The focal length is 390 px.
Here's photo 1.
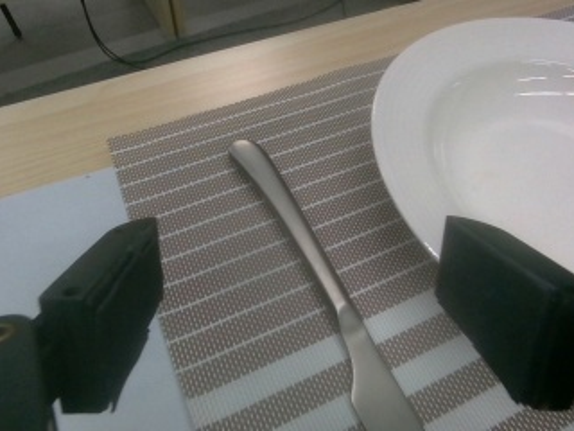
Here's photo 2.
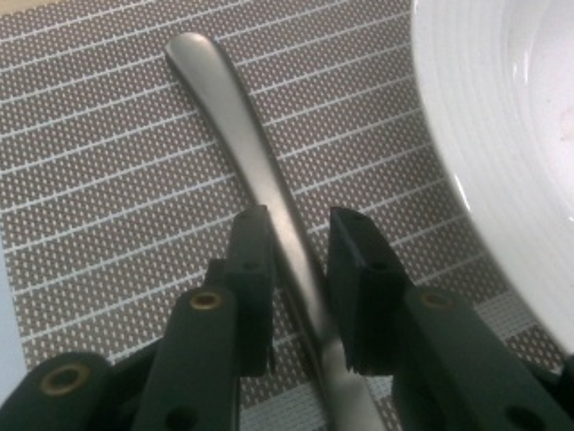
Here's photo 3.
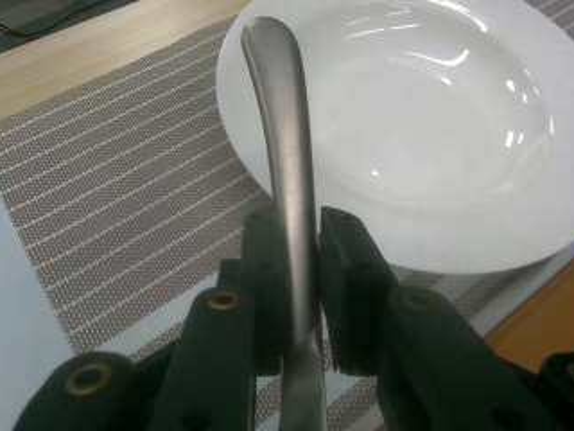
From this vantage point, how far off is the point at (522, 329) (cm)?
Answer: Approximately 18.9 cm
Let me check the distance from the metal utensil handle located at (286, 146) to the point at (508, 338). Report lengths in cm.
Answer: Approximately 15.3 cm
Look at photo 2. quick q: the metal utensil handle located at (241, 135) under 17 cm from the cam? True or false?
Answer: True
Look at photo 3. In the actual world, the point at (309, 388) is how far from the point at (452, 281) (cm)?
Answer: Approximately 13.8 cm
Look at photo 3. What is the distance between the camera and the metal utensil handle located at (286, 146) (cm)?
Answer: Approximately 10.0 cm
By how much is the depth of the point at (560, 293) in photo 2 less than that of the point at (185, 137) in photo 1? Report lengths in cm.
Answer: 14.1 cm
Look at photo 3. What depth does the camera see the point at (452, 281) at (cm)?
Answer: Approximately 20.1 cm
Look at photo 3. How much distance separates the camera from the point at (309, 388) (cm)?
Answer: Approximately 8.8 cm
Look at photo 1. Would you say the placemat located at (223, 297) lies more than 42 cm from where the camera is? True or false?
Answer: False
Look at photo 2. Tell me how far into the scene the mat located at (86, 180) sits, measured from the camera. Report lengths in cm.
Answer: Approximately 11.4 cm
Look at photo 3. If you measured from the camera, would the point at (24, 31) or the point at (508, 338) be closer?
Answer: The point at (508, 338)
